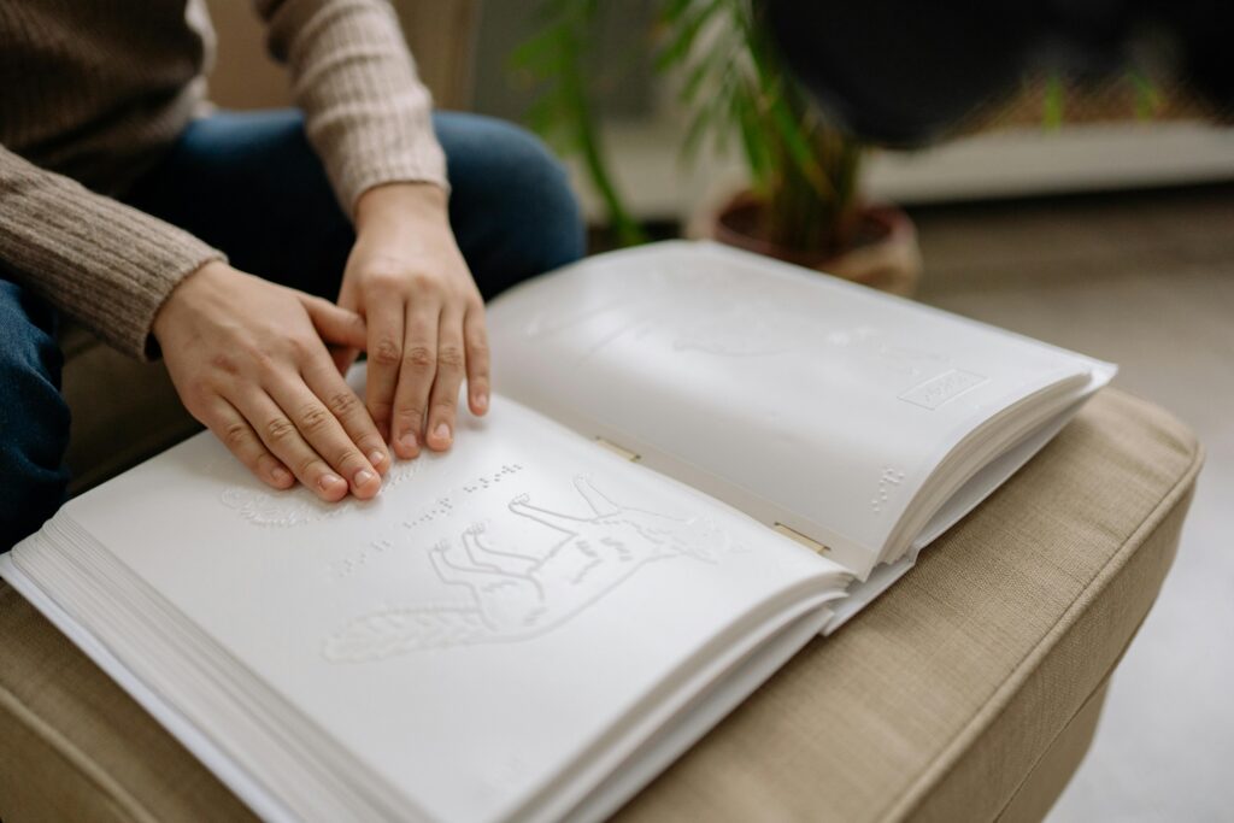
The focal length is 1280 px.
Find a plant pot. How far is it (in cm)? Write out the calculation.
Pixel: (853, 263)
Endpoints: (692, 221), (920, 260)
Span in the image = √((920 - 692)² + (260 - 221)²) = 231 px
Physical span ≈ 19.0 cm
Depth = focal length · physical span / span in the image = 1280 · 19.0 / 231 = 105.3 cm
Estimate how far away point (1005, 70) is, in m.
0.32
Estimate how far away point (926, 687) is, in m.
0.47
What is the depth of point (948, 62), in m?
0.32
